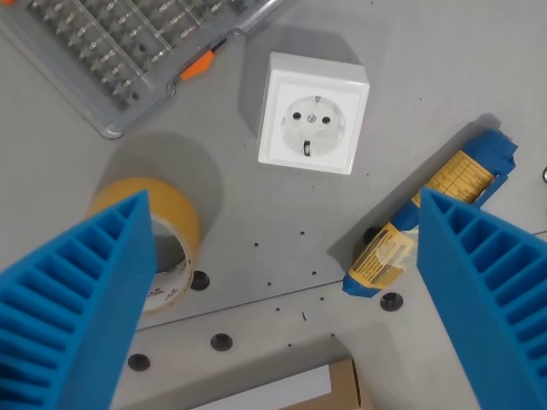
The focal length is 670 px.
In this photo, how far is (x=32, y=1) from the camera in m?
0.41

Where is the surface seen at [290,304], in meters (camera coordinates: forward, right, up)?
(0.531, 0.013, -0.079)

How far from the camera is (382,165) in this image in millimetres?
481

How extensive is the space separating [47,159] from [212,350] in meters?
0.20

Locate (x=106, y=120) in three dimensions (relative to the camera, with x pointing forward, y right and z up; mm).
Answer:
(444, -110, 55)

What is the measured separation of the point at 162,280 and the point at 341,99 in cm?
19.8

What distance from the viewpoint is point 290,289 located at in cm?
52.5

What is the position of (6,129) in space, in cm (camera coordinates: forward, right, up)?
(46.6, -18.3, 5.1)

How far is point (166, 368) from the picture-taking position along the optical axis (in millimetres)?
557

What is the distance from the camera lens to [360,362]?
21.88 inches

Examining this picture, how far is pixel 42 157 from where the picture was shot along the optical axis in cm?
47.6

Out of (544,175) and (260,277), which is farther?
(260,277)

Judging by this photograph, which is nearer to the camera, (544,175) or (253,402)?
(544,175)

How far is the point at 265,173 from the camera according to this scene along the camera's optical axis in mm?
483

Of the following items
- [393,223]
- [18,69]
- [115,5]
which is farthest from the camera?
[393,223]

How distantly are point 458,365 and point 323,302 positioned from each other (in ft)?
0.42

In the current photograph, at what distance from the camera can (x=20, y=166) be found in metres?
0.48

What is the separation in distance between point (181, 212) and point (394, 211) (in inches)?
6.17

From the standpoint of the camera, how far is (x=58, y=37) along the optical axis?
426 millimetres

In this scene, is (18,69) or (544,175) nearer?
(18,69)

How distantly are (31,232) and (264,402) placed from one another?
0.22 m

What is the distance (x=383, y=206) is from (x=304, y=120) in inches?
4.10

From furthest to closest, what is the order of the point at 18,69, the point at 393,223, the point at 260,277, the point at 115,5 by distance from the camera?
1. the point at 260,277
2. the point at 393,223
3. the point at 18,69
4. the point at 115,5
